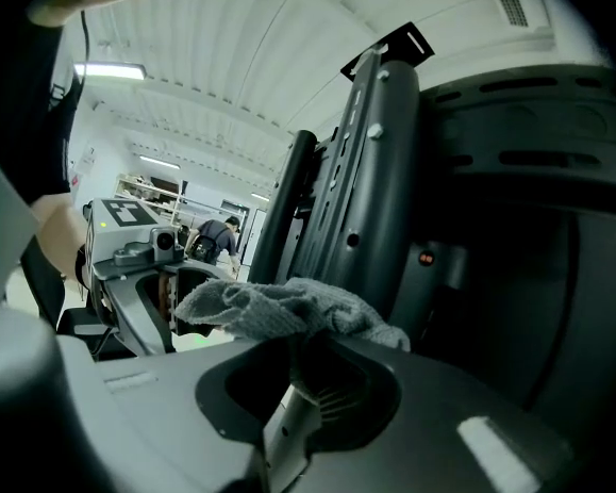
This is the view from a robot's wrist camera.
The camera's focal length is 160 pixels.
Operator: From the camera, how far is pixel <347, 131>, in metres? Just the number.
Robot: 0.223
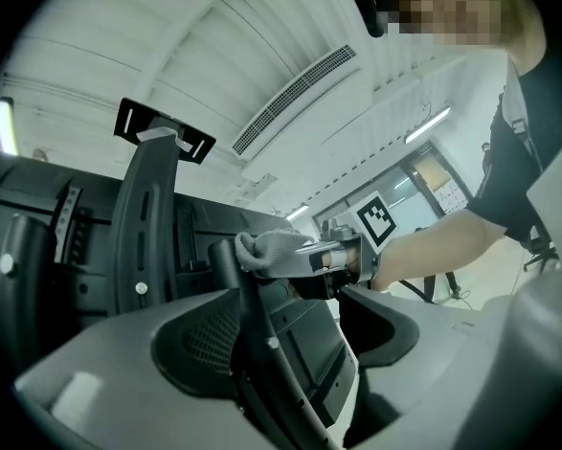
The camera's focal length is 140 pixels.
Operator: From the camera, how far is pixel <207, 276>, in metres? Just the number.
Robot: 0.178
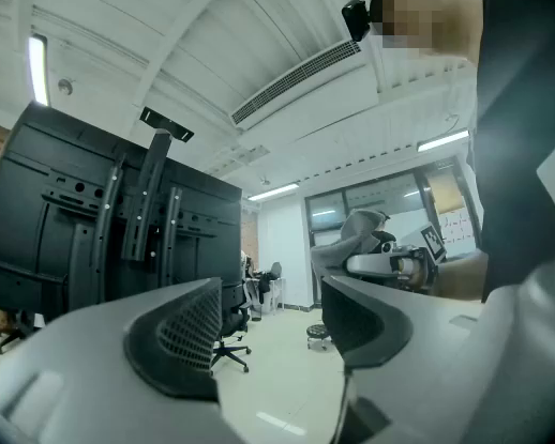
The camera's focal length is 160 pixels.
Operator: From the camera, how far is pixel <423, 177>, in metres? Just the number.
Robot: 2.641
